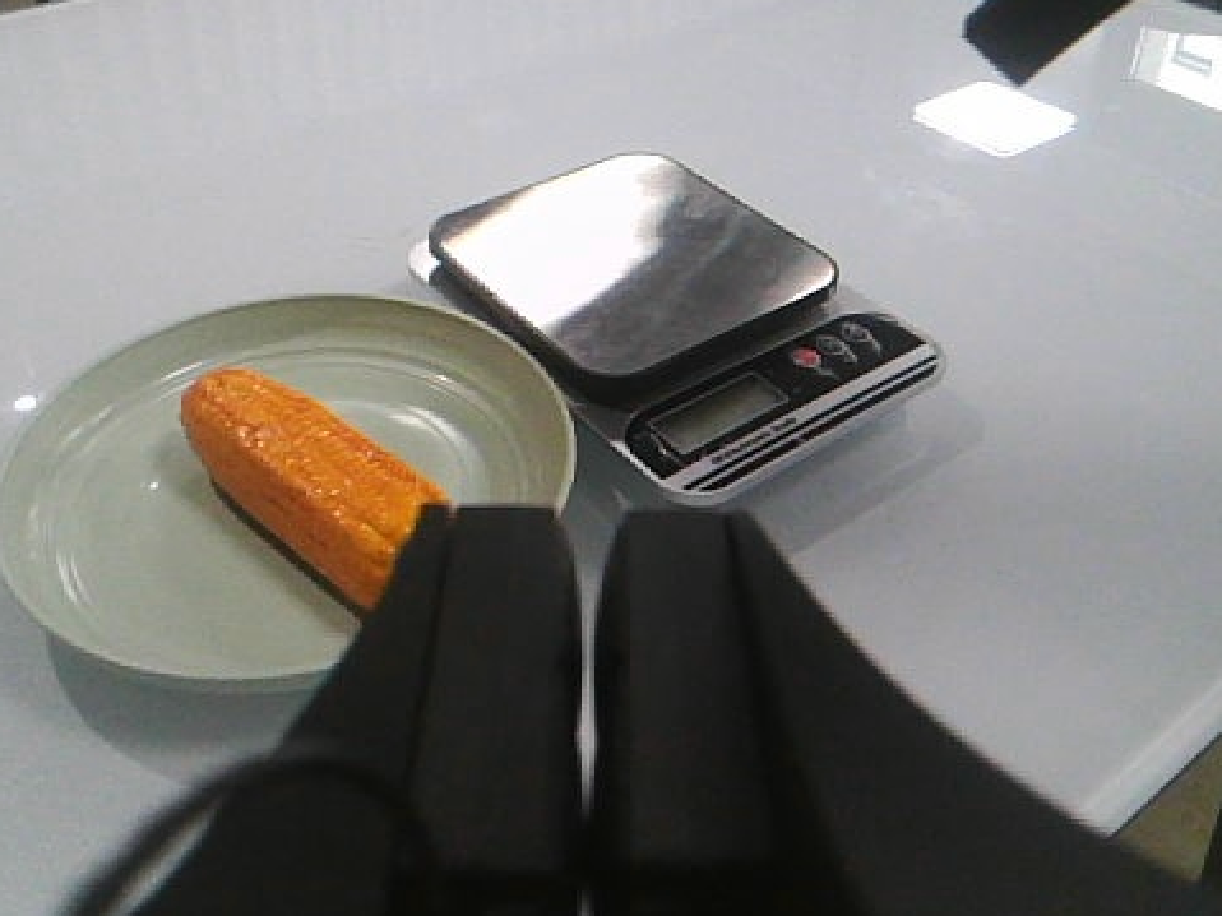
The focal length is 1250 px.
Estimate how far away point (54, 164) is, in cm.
67.7
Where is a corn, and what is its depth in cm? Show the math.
Pixel: (325, 488)
Opposite edges: (260, 524), (337, 419)
Size in pixels = √((337 - 260)² + (524 - 419)²) = 130 px
True size ≈ 4.2 cm
Distance from the camera = focal length · true size / size in pixels = 1250 · 4.2 / 130 = 40.4 cm
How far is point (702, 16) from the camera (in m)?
0.864
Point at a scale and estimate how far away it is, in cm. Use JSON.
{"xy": [700, 332], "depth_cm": 49.0}
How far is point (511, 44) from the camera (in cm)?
82.1
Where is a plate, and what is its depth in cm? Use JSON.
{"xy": [121, 549], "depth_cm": 42.7}
